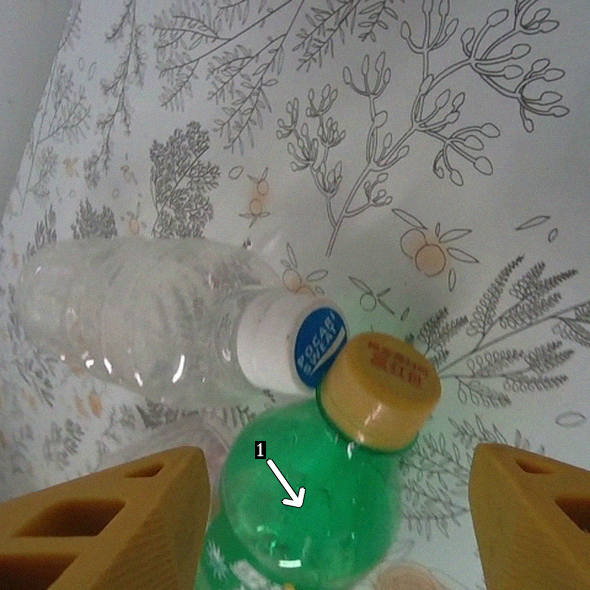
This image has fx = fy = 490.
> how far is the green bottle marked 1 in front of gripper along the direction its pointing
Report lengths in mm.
27 millimeters
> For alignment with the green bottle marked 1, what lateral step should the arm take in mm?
Left by 11 millimeters
